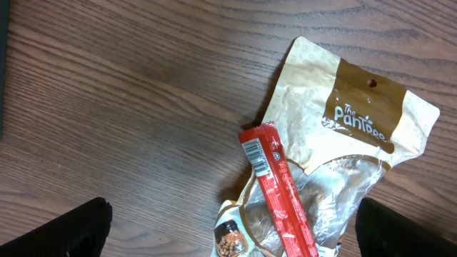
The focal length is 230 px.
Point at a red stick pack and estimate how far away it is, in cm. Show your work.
Pixel: (259, 139)
Edges: (266, 200), (295, 188)
Apparent size = √((295 − 266)² + (200 − 188)²) = 31 px
True size ≈ 2.7 cm
Depth = focal length × true size / apparent size = 230 × 2.7 / 31 = 20.0 cm
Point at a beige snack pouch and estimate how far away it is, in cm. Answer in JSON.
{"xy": [354, 122], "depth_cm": 19.3}
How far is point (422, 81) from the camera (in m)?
0.21
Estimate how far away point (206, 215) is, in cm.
24.8
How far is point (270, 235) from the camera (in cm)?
21.4
